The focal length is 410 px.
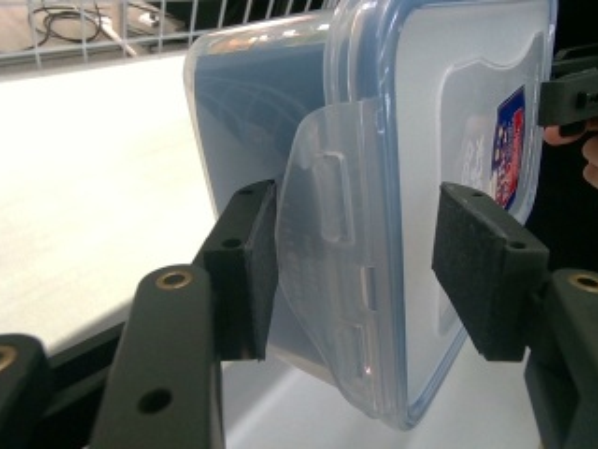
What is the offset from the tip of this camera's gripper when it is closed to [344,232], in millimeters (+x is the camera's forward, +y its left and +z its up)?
(7, 5, 0)

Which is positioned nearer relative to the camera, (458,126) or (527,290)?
(527,290)

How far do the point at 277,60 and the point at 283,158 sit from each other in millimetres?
30

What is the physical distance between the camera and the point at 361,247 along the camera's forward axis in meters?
0.116

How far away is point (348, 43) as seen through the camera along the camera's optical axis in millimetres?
97

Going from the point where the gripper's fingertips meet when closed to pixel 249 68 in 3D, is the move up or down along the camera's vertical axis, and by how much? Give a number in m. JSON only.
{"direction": "up", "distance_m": 0.050}

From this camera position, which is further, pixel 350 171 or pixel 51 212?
pixel 51 212

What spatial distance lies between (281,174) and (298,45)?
4.1 cm

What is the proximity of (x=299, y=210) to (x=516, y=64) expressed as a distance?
0.497ft

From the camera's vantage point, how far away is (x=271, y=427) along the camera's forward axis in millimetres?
336

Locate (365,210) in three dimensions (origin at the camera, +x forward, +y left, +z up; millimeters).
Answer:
(109, -18, 4)

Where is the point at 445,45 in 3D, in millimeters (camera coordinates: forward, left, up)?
(136, -51, 62)

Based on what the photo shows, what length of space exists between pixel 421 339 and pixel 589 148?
0.221 metres

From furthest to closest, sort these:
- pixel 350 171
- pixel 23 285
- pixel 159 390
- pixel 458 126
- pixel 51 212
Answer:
pixel 51 212, pixel 23 285, pixel 458 126, pixel 350 171, pixel 159 390

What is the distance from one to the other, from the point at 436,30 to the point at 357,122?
52mm

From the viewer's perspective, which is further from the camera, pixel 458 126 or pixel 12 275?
pixel 12 275

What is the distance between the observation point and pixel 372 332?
13.0 centimetres

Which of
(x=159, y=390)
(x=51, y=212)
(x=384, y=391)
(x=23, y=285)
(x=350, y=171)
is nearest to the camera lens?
(x=159, y=390)

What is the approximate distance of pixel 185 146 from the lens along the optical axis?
21.05 inches

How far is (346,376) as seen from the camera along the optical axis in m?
0.150

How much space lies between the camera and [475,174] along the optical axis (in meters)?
0.186

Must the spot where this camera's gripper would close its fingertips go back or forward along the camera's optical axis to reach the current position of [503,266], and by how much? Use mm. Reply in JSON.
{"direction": "back", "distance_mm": 32}

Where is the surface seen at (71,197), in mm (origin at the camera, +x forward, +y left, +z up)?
(430, 230, 28)

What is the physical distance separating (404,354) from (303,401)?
0.255 m

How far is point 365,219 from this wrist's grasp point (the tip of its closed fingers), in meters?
0.003

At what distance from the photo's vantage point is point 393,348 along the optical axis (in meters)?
0.128

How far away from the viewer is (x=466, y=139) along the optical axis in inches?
6.81
